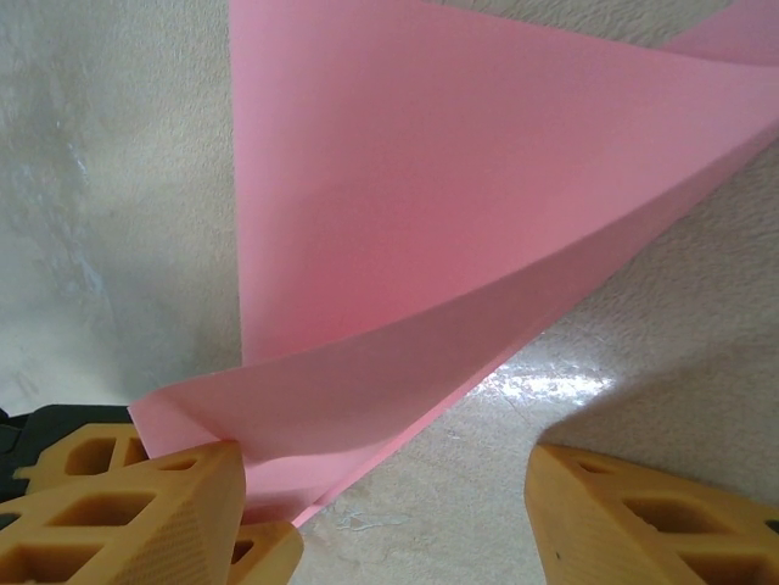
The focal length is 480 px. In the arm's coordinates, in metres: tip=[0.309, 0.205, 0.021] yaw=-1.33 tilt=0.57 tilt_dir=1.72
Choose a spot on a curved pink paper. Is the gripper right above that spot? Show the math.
Curved pink paper: at (426, 183)
Where the gripper would land: (420, 428)
Gap right in the picture ≈ 0.001 m
Gap up in the picture ≈ 0.053 m
Picture right, in the arm's axes = (cos(yaw), sin(yaw)) = (cos(-1.33), sin(-1.33)) = (0.238, -0.971)
Picture up, in the arm's axes = (-sin(yaw), cos(yaw)) = (0.971, 0.238)
Move = gap right * picture right + gap up * picture up = 0.001 * (0.238, -0.971) + 0.053 * (0.971, 0.238) = (0.052, 0.012) m
Goal = tip + move = (0.309, 0.205) + (0.052, 0.012) = (0.361, 0.217) m
Distance to move = sqrt(0.052^2 + 0.012^2) = 0.053 m
Lined up (within 0.02 m)? 0.053 >= 0.02, so no
